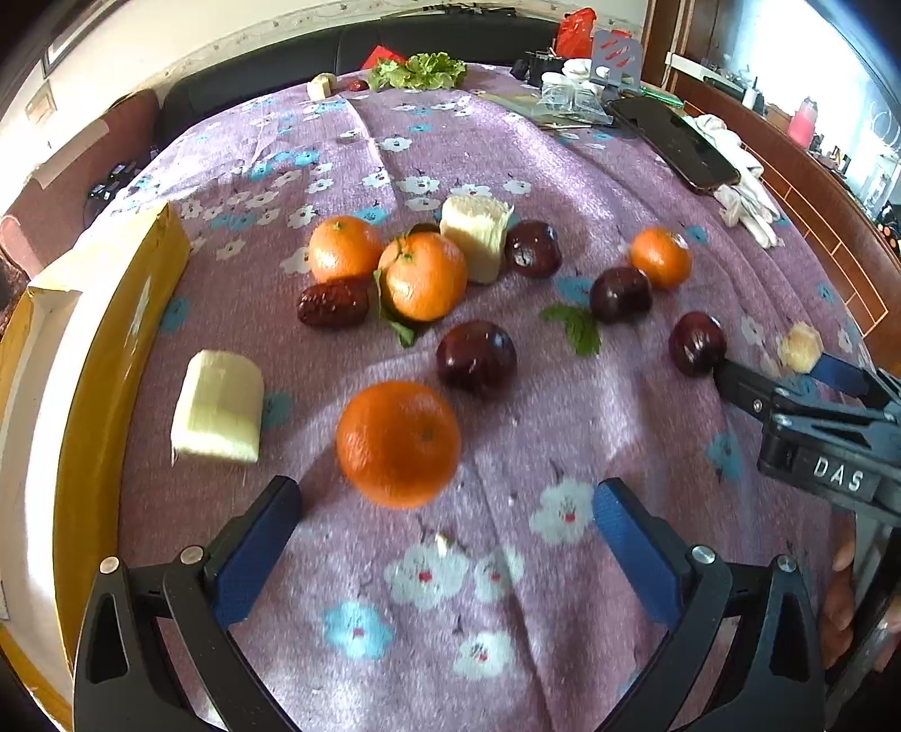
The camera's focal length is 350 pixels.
| the plums at pixel (476, 355) aperture needed | 0.028 metres |
| dist the plums at pixel (476, 355) to the tablecloth at pixel (563, 394) | 0.040 metres |
